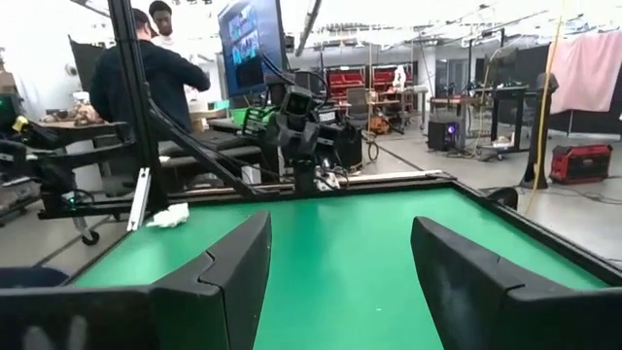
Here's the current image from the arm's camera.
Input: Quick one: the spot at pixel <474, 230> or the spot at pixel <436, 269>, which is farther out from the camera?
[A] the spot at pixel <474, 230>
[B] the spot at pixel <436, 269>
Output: [A]
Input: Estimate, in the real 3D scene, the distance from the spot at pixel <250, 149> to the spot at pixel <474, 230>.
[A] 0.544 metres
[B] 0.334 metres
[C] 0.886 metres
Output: [C]
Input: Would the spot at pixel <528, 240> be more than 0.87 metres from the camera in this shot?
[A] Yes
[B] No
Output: [B]
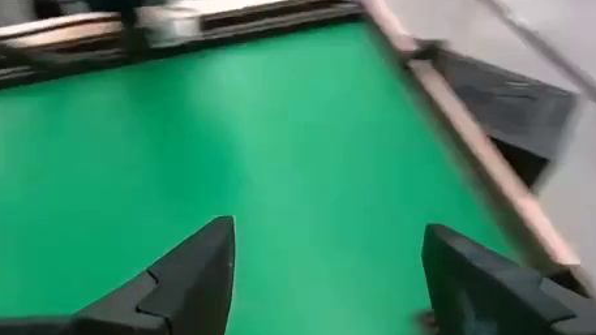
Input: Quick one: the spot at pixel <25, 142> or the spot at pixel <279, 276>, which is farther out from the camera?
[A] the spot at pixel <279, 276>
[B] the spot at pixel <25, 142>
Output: [B]
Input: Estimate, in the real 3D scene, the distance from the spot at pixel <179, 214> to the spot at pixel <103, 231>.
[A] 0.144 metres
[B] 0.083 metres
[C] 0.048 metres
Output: [B]
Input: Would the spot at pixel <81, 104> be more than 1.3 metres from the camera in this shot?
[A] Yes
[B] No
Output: [B]
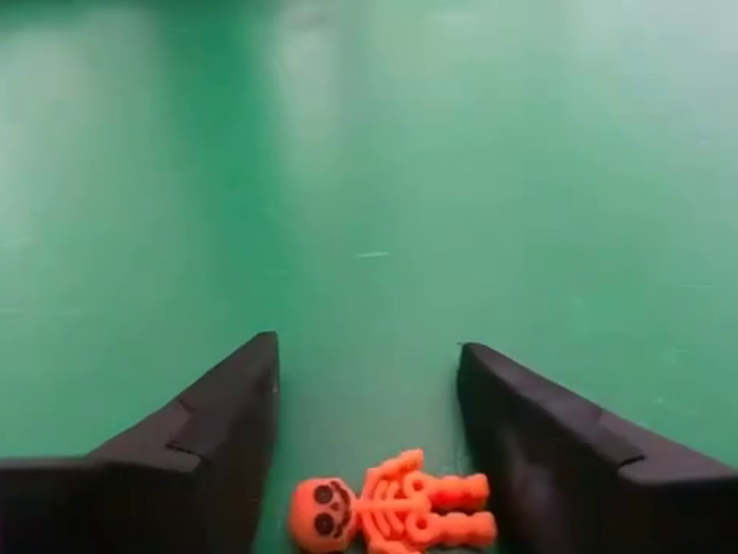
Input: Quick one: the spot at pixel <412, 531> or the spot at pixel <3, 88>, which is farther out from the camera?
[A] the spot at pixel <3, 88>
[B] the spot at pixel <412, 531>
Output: [A]
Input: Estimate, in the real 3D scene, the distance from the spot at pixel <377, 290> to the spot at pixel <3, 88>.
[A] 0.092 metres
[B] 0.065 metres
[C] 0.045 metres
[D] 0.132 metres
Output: [D]
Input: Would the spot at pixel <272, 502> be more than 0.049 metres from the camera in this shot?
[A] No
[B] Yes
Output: [B]
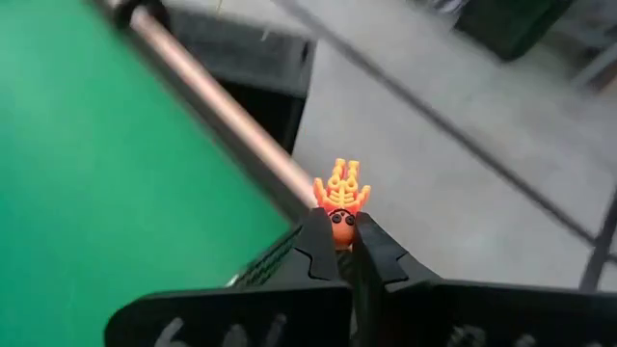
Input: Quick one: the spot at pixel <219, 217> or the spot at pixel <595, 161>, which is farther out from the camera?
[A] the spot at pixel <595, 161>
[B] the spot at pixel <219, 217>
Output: [A]
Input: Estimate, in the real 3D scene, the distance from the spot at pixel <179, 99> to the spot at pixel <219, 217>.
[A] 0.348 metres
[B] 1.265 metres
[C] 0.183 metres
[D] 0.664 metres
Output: [C]
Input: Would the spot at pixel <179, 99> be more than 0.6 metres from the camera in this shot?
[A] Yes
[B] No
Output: [B]
